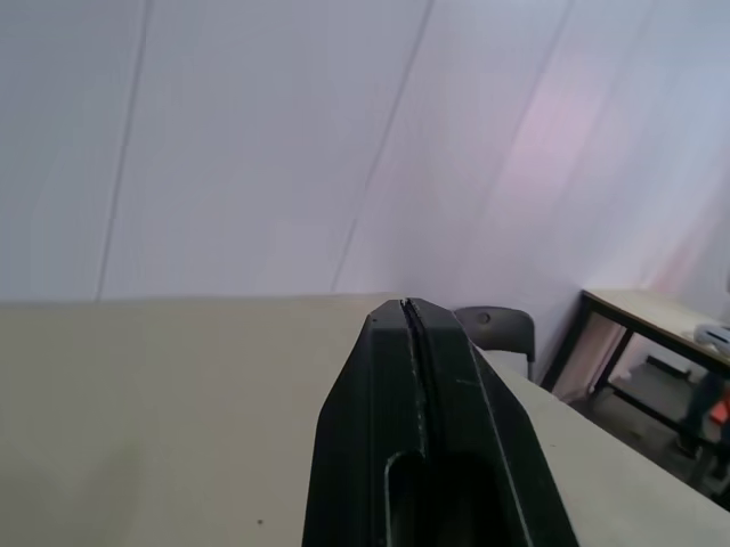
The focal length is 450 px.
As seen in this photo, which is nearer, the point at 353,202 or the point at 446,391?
the point at 446,391

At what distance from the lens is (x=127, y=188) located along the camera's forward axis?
475 millimetres

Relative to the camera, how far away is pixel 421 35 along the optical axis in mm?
650

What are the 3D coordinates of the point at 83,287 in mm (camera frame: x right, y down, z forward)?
(-315, 7, 492)

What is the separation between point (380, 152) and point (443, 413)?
682mm

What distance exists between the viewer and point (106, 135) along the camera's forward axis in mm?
440

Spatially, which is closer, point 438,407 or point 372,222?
point 438,407

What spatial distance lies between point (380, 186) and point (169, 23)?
392 mm

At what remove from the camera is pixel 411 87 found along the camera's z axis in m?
0.686

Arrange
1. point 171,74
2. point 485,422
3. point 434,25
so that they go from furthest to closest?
point 434,25 > point 171,74 > point 485,422

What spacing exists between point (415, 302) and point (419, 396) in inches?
1.21

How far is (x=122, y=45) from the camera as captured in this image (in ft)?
1.359

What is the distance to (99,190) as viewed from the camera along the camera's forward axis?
458 millimetres

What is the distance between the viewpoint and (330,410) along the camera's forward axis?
0.070m

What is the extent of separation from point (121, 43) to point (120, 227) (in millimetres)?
186

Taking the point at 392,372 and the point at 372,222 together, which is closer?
the point at 392,372

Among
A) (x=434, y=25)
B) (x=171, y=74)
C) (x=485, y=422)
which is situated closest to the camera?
(x=485, y=422)

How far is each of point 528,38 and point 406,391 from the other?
915 millimetres

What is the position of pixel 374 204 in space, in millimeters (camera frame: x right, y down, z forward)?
(12, -129, 756)

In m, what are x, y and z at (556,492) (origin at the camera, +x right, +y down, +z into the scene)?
(0.025, 0.028, 0.060)

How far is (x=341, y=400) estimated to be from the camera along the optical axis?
7.0 cm

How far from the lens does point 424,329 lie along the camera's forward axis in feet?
0.256

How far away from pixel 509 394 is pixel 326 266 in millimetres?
691
